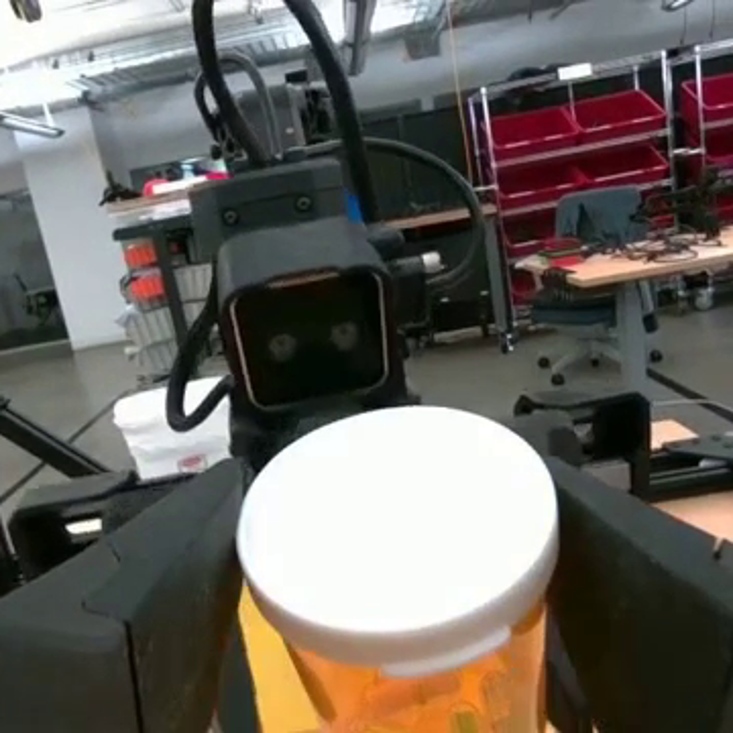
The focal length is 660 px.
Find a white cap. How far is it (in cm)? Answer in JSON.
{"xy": [400, 518], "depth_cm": 9.0}
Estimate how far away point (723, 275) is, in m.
4.465
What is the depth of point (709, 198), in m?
2.776
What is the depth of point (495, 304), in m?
3.989
